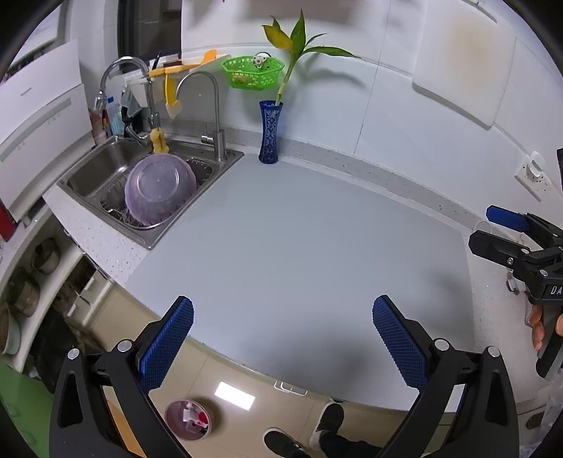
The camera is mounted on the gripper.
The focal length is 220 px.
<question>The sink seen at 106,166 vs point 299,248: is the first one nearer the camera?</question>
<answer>Nope</answer>
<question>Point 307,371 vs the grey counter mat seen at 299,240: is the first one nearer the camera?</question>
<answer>Yep</answer>
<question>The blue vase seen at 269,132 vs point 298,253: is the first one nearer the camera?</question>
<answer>Nope</answer>
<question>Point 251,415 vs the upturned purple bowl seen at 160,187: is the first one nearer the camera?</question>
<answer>Nope</answer>
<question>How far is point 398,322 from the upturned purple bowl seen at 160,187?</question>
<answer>roughly 52.7 cm</answer>
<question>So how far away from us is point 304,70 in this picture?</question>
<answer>Maybe 42.0 cm.</answer>
